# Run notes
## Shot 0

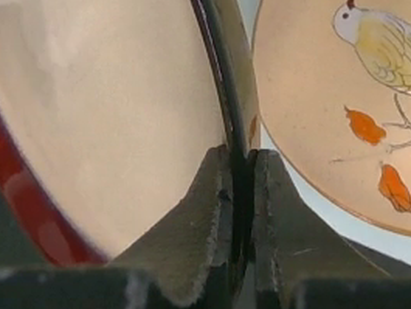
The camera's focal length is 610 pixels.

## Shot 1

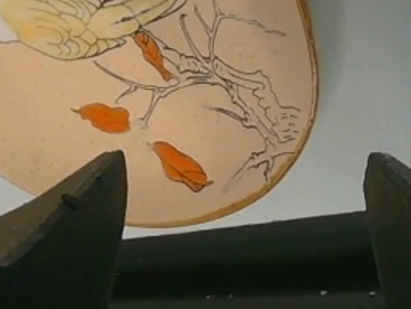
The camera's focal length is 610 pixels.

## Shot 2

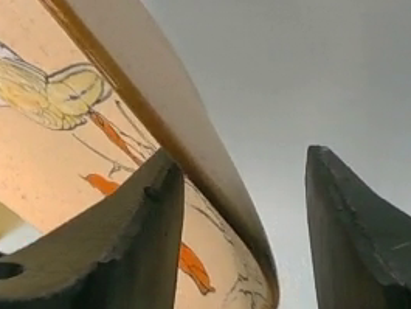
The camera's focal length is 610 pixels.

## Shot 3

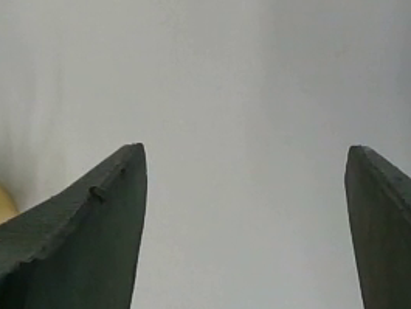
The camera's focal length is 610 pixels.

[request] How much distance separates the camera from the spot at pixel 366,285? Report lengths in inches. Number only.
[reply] 5.1
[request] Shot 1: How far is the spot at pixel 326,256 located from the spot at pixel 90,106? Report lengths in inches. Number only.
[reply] 4.9
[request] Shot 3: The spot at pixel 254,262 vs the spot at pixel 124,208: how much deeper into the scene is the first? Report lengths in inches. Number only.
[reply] 8.1
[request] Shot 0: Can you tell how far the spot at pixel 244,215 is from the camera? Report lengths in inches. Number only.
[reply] 4.0
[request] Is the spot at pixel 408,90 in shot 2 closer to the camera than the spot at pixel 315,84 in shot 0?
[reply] Yes
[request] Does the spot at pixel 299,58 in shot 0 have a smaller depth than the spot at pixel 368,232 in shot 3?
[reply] No
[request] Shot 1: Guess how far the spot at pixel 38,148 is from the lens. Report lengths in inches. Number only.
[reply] 11.3
